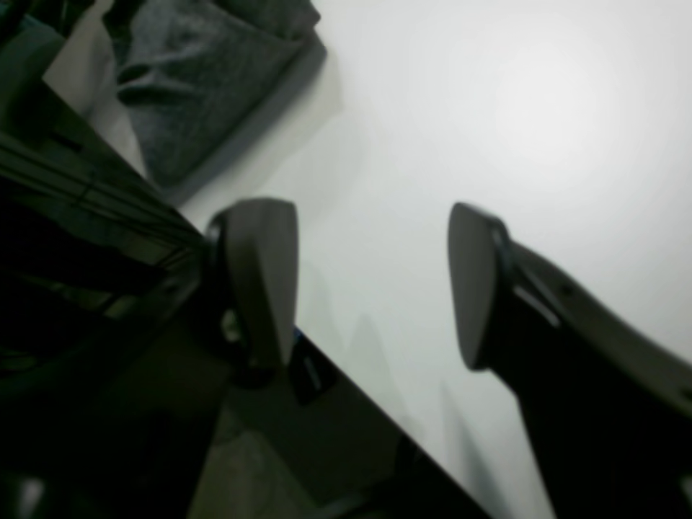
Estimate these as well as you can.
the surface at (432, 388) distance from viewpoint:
173 mm
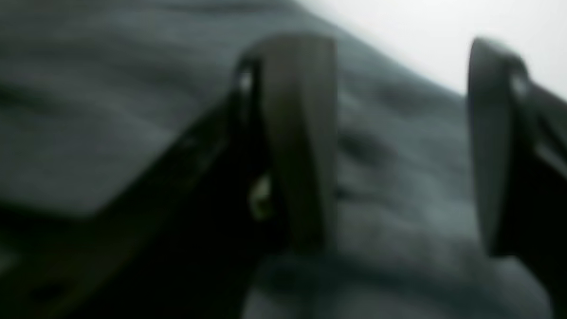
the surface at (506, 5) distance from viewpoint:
173 mm
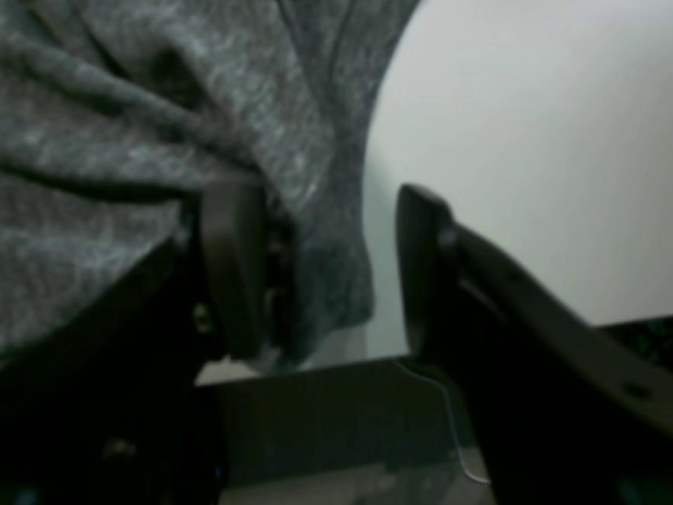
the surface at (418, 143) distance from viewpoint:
141 mm
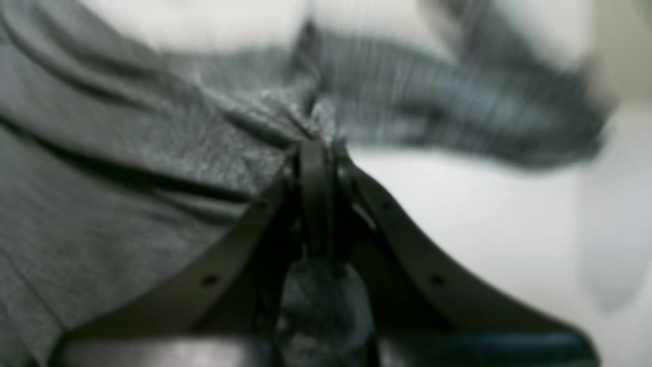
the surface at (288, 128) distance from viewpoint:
163 mm
